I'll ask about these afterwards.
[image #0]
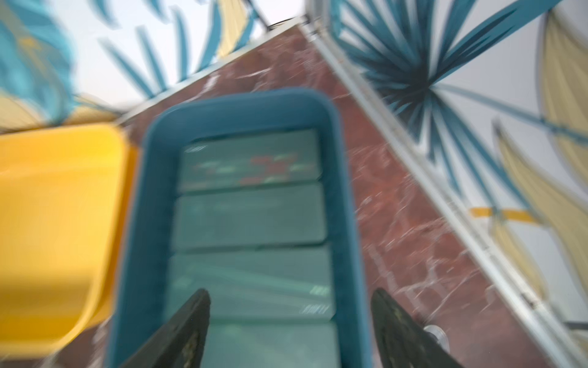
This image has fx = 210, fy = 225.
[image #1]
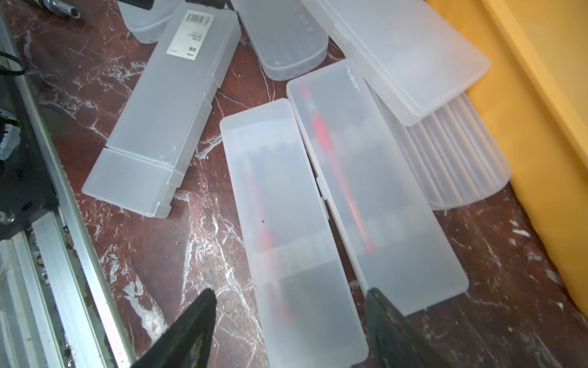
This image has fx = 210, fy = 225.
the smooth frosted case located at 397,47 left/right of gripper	Right.
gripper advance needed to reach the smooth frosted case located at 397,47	14.1 cm.
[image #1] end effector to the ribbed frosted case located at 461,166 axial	9.4 cm.
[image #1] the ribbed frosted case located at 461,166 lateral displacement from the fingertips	Right by 13.9 cm.
